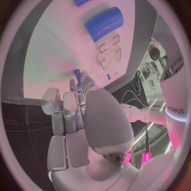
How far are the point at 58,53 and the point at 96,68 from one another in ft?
0.414

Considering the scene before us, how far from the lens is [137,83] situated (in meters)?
0.619

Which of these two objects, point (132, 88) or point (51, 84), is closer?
point (51, 84)

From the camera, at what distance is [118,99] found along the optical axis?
0.713 m

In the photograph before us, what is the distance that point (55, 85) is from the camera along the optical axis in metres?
0.160

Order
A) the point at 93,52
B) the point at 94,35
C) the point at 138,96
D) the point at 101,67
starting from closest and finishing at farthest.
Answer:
the point at 94,35
the point at 93,52
the point at 101,67
the point at 138,96

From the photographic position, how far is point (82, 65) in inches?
5.71

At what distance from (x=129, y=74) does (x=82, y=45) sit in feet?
1.391

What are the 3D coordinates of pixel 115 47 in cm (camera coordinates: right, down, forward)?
(5.6, -9.8, 11.2)

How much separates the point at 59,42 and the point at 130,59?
0.910 ft

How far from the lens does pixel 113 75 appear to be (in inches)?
10.49

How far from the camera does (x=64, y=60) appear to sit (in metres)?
0.105

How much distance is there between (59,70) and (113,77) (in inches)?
10.55

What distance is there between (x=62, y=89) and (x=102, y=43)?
0.638 ft

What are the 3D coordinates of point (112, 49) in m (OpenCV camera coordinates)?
(0.048, -0.094, 0.114)

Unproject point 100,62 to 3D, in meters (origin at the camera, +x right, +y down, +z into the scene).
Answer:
(0.019, -0.073, 0.139)

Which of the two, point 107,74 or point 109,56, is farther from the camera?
point 107,74

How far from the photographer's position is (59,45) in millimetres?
73

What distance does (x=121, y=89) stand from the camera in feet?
2.300

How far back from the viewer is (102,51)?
0.113 meters

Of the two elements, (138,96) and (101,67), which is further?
(138,96)

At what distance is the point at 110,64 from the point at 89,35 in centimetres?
10.0

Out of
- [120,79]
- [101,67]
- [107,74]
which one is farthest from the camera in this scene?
[120,79]
